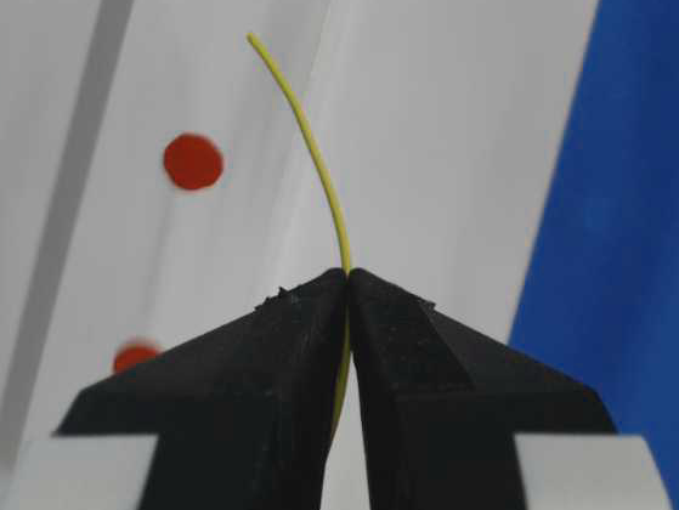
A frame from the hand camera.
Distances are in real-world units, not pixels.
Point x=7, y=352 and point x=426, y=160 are 0.14 m apart.
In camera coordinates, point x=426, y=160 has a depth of 0.25 m.
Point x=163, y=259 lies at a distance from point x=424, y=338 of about 0.14 m.
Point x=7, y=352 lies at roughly 0.24 m from the camera.
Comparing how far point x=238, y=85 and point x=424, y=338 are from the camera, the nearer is point x=424, y=338.
